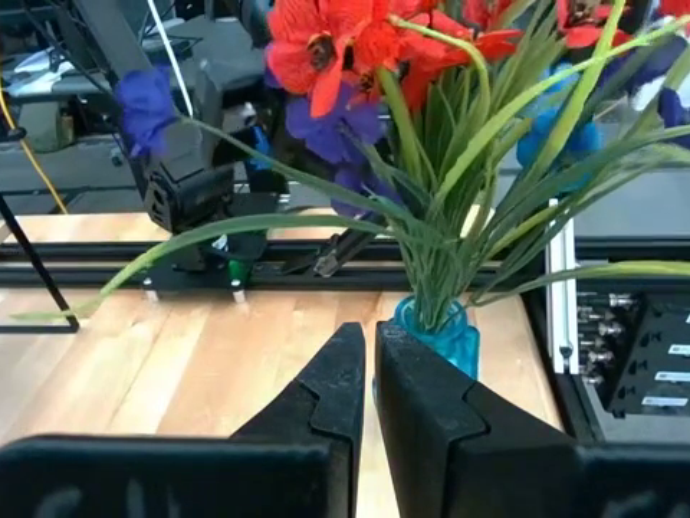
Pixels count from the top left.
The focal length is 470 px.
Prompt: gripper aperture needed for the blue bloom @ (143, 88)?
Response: 4.9 centimetres.

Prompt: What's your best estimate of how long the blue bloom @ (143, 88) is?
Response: 8.1 centimetres.

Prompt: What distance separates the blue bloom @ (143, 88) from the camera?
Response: 44.5 centimetres.

